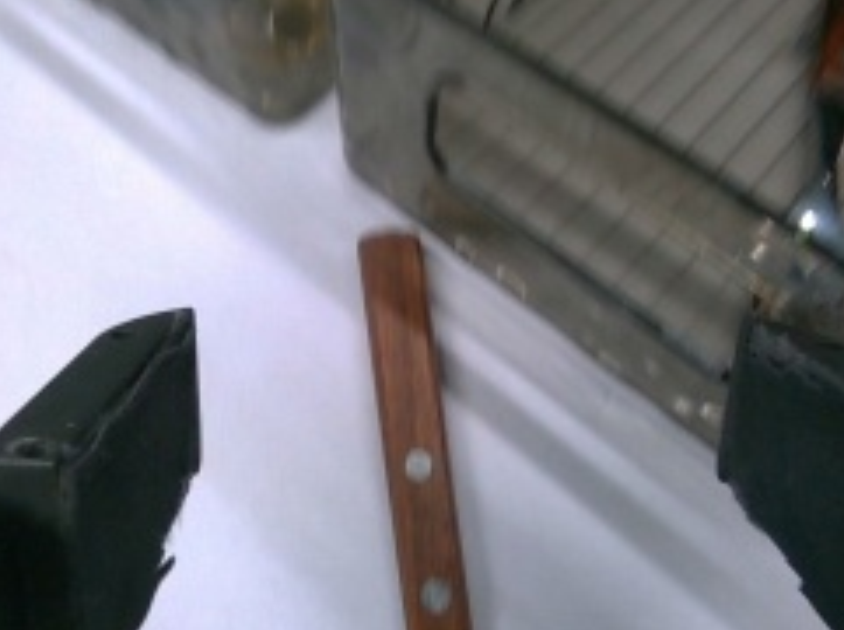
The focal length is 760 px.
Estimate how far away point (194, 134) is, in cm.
21.9
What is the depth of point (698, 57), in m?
0.226
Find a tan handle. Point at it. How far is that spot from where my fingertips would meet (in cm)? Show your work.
Where the fingertips would meet: at (444, 345), depth ≈ 11.2 cm
Tan handle: at (393, 271), depth ≈ 18.6 cm
Forward = object depth − fingertip depth = 18.6 − 11.2 = 7.4 cm
Right of the fingertips ≈ -0.7 cm
Down from the fingertips ≈ -1.4 cm
Distance = √(forward² + right² + down²) = √(7.4² + (-0.7)² + (-1.4)²) = 7.6 cm
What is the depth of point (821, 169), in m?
0.206
